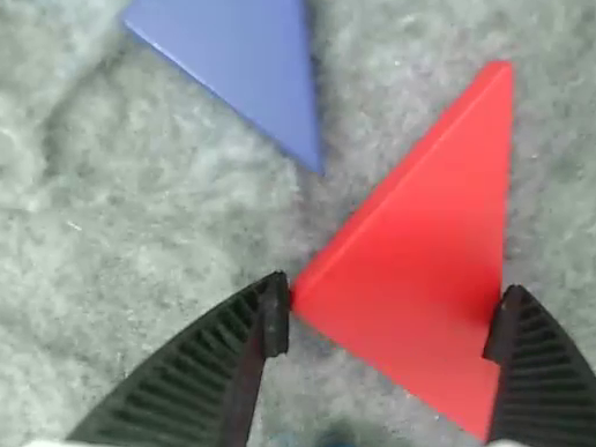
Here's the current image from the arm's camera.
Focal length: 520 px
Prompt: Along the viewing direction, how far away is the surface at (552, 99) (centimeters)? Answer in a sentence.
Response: Looking through the camera, the surface at (552, 99) is about 10.9cm away.

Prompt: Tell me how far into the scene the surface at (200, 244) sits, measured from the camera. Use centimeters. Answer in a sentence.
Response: From the viewpoint of this photo, the surface at (200, 244) is 12.0cm away.

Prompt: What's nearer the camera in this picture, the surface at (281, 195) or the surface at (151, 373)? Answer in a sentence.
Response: The surface at (281, 195) and the surface at (151, 373) differ in depth, and the closer of them is the surface at (151, 373).

